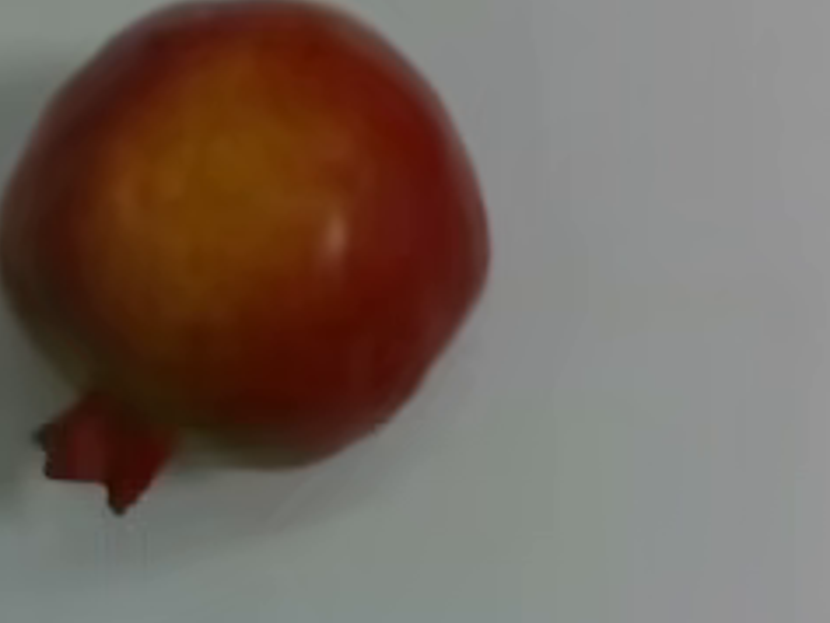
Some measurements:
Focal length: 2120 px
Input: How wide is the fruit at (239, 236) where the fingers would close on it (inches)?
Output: Looks like 3.0 in.
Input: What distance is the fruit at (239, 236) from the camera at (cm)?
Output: It's about 31.4 cm away.
